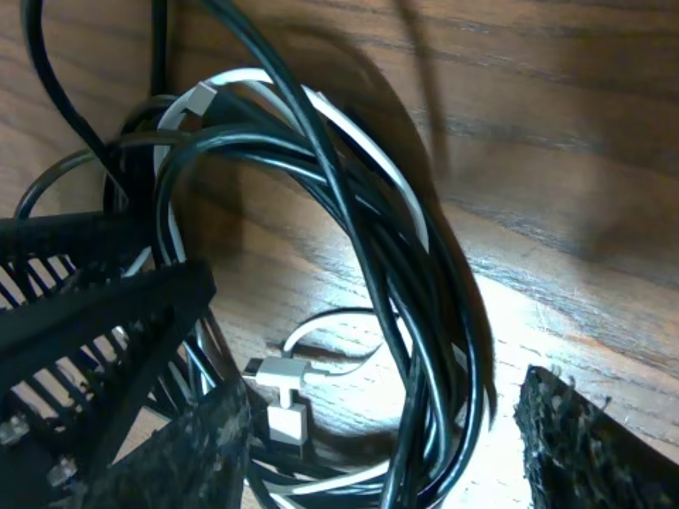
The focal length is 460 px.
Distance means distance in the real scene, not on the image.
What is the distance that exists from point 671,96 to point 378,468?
0.136 metres

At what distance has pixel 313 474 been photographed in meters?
0.167

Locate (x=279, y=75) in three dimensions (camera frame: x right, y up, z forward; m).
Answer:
(-0.014, 0.043, 0.112)

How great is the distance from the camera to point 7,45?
190 mm

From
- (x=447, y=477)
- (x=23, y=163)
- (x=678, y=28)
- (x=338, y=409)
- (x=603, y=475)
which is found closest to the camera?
(x=603, y=475)

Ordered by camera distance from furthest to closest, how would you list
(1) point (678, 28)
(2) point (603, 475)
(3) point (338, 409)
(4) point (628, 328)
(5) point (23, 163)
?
(5) point (23, 163) > (3) point (338, 409) > (4) point (628, 328) > (1) point (678, 28) > (2) point (603, 475)

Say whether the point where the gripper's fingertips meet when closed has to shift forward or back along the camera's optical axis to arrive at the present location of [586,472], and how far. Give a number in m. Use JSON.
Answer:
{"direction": "back", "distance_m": 0.031}

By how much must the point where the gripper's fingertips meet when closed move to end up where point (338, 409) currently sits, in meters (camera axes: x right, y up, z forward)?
(-0.007, -0.020, 0.067)

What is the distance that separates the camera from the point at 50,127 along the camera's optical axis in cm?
19.2

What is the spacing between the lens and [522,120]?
10.8 cm

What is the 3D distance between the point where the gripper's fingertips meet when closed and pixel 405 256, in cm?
4.4

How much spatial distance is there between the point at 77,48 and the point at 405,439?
17.6 cm

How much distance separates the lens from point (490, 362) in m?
0.130

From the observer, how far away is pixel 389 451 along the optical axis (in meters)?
0.157

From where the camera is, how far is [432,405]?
12.6 cm

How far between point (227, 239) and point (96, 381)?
0.061 meters

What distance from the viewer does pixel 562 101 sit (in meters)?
0.103

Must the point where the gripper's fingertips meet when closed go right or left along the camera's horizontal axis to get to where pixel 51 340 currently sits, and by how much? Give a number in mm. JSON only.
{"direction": "left", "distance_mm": 71}

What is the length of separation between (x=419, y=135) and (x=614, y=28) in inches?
1.96

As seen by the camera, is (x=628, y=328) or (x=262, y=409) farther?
(x=262, y=409)

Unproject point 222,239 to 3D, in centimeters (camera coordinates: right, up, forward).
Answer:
(-4.1, 0.5, 16.5)

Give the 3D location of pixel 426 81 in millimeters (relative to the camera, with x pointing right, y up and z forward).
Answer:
(23, 45, 117)

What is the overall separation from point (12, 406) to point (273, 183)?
0.087 meters

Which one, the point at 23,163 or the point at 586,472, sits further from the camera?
the point at 23,163

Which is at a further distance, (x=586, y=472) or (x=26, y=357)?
(x=26, y=357)

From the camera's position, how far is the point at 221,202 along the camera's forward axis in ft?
0.527
